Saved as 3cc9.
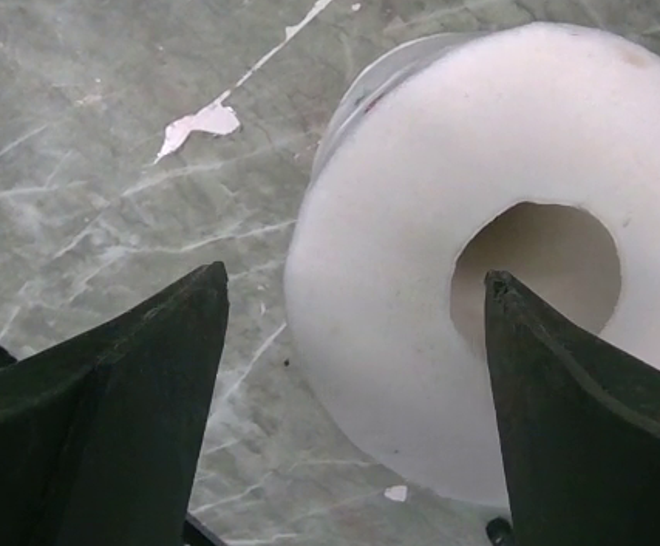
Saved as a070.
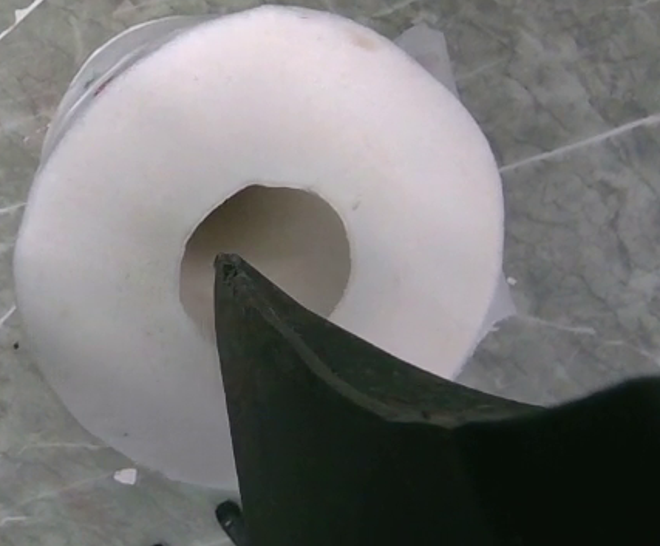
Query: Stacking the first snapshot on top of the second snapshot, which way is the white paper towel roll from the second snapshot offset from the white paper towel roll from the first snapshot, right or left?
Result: Left.
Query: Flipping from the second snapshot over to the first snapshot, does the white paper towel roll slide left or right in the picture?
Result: Right.
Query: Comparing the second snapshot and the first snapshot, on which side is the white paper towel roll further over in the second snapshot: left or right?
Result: Left.
